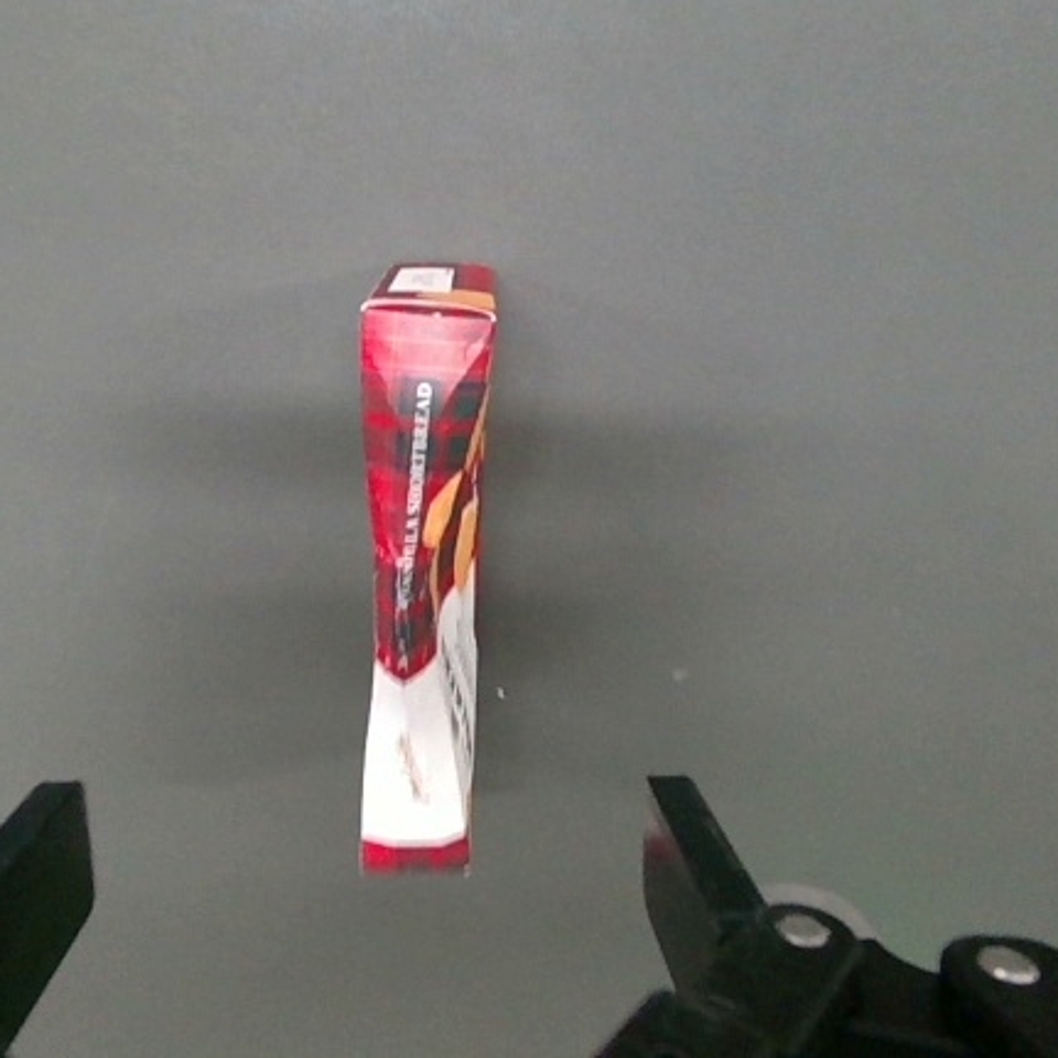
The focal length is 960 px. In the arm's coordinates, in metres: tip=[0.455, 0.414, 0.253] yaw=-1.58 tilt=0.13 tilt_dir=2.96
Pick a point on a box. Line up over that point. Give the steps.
Box: at (428, 556)
Going straight down, the gripper lands at: (397, 514)
Offset right in the picture ≈ 0.009 m
Offset up in the picture ≈ -0.016 m
Picture right, in the arm's axes = (cos(yaw), sin(yaw)) = (cos(-1.58), sin(-1.58)) = (-0.009, -1.000)
Picture up, in the arm's axes = (-sin(yaw), cos(yaw)) = (1.000, -0.009)
Move = offset right × picture right + offset up × picture up = 0.009 × (-0.009, -1.000) + (-0.016) × (1.000, -0.009) = (-0.016, -0.009) m
New position = tip + move = (0.455, 0.414) + (-0.016, -0.009) = (0.439, 0.405) m
Distance to move = √((-0.016)² + (-0.009)²) = 0.018 m
Already lined up (within 0.02 m)? 0.018 < 0.02, so yes
